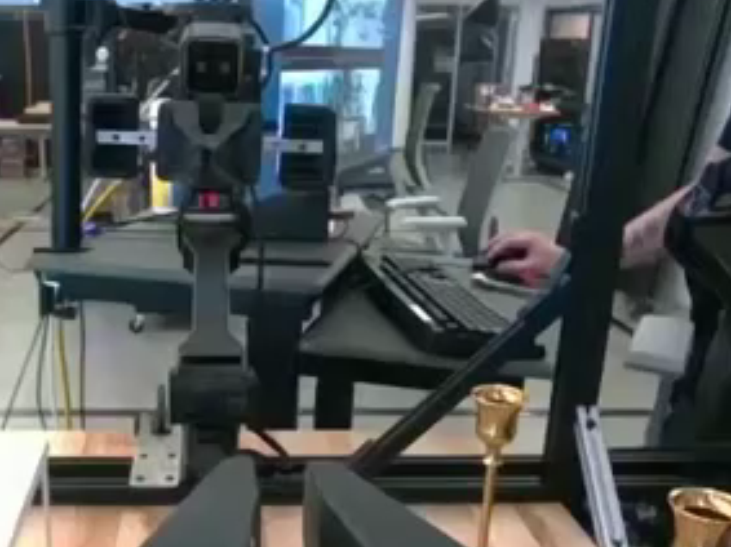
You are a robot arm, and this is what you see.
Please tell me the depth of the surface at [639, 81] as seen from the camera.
67.4 cm.
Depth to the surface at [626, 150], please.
69.0 cm.
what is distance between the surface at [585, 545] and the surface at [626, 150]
30.6 cm.
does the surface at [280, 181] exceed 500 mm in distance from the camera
Yep.
